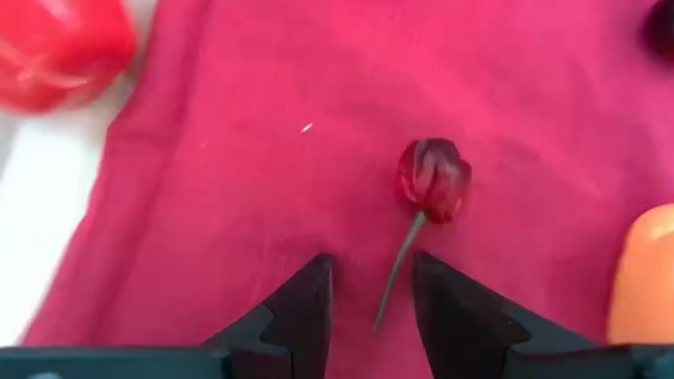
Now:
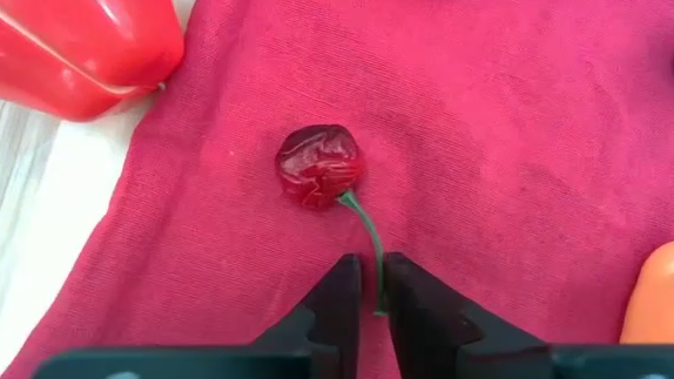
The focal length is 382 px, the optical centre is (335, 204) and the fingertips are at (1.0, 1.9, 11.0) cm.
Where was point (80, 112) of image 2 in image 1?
[31, 106]
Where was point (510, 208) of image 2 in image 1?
[490, 182]
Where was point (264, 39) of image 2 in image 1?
[229, 35]
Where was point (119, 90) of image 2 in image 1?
[69, 83]
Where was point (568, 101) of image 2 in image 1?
[540, 73]
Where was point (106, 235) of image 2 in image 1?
[89, 235]
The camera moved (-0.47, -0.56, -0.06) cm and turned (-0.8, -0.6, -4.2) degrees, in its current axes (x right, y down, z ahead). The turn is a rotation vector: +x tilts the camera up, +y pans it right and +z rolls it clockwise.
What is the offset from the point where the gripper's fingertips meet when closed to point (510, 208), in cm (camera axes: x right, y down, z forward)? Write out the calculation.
In image 1: (490, 182)
Lens distortion: small
Without the rotation = (490, 182) rotated by (0.8, 0.6, 4.2) degrees = (496, 188)
Shift in y = 188 - 208 = -20 px
Pixels from centre = 188 - 204 = -16 px
Depth = (focal length × move down - pixels from centre × move ahead) / shift = (382 × (-0.56) - (-16) × (-0.06)) / (-20) = (-213.92 - 0.96) / (-20) = -214.88 / (-20) = 10.7 cm
Right of the camera = (x - centre x) × depth / focal length = (510 - 335) × 10.7 / 382 = 4.9 cm
Down from the camera = (y - centre y) × depth / focal length = (208 - 204) × 10.7 / 382 = 0.1 cm
Offset = (right, down, depth) - fingertips = (4.9, 0.1, 10.7) - (1.0, 1.9, 11.0) = (3.9, -1.8, -0.3) cm
Between the fingers? maybe
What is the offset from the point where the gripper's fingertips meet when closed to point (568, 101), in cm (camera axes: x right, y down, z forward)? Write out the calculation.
In image 1: (540, 73)
Lens distortion: small
Without the rotation = (540, 73) rotated by (0.8, 0.6, 4.2) degrees = (556, 82)
Shift in y = 82 - 101 = -19 px
Pixels from centre = 82 - 204 = -122 px
Depth = (focal length × move down - pixels from centre × move ahead) / shift = (382 × (-0.56) - (-122) × (-0.06)) / (-19) = (-213.92 - 7.32) / (-19) = -221.24 / (-19) = 11.6 cm
Right of the camera = (x - centre x) × depth / focal length = (568 - 335) × 11.6 / 382 = 7.1 cm
Down from the camera = (y - centre y) × depth / focal length = (101 - 204) × 11.6 / 382 = -3.1 cm
Offset = (right, down, depth) - fingertips = (7.1, -3.1, 11.6) - (1.0, 1.9, 11.0) = (6.1, -5.0, 0.6) cm
Between the fingers? no
